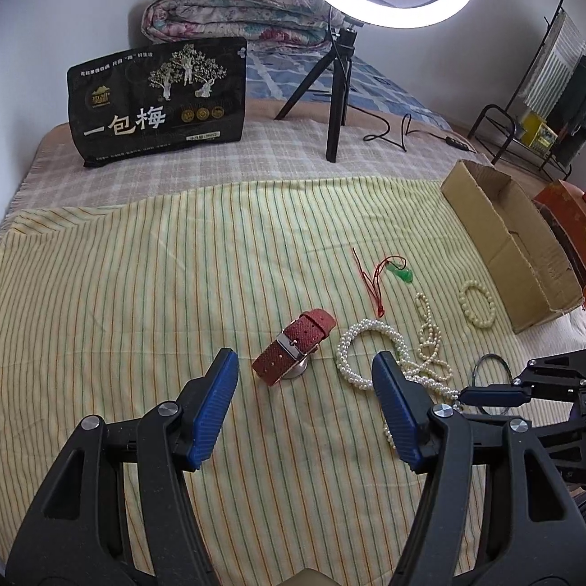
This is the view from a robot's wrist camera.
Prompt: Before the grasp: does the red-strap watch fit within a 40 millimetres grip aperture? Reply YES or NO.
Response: YES

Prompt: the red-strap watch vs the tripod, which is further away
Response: the tripod

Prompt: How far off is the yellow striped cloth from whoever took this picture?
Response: 180 millimetres

